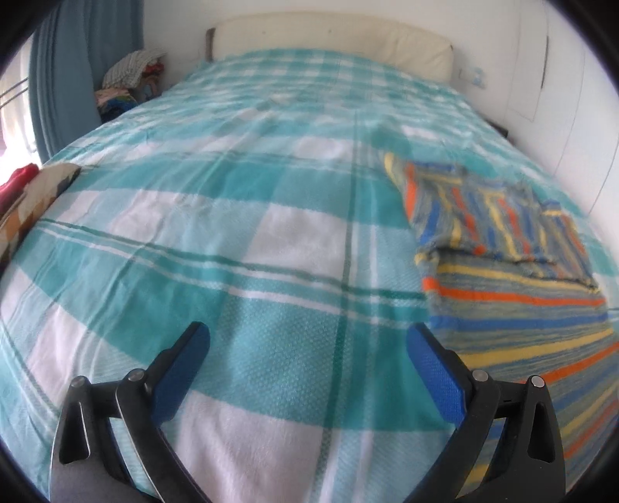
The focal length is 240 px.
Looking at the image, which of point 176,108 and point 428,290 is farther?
point 176,108

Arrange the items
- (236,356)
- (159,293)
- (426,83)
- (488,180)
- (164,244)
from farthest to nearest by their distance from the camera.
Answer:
(426,83) > (488,180) > (164,244) > (159,293) > (236,356)

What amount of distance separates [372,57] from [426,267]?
1499 millimetres

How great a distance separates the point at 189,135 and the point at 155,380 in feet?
1.38

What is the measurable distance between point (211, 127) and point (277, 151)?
200 millimetres

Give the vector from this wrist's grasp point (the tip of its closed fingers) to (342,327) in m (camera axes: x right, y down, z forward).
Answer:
(0.022, 0.007, 0.007)

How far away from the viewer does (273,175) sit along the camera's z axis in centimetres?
24.6

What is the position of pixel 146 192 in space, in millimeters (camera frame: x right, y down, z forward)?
(-186, -75, 227)

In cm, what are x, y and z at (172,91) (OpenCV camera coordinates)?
(-78.9, -97.7, 99.6)

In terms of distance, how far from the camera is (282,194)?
0.22 meters

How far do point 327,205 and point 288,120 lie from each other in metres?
0.28

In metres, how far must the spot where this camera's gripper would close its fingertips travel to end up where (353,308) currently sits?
0.03

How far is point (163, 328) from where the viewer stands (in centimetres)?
12.5

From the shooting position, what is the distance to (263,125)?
0.37 meters

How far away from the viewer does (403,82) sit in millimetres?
937

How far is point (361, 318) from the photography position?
0.467ft

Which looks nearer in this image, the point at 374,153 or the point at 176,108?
the point at 374,153

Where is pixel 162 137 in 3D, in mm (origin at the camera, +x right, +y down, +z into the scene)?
(-278, -230, 362)

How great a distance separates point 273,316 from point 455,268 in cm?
14.8

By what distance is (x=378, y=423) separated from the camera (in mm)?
97

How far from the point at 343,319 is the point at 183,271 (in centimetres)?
11.5

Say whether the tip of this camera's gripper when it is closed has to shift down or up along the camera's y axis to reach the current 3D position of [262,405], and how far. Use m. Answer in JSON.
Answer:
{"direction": "down", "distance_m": 0.040}

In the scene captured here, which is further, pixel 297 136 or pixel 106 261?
pixel 297 136

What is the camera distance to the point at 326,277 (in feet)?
0.53

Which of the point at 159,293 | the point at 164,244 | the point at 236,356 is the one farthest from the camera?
the point at 164,244

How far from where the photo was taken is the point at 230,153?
0.918 feet

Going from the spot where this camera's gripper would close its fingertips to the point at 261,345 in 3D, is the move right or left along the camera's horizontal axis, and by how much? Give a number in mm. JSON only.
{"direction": "left", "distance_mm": 24}
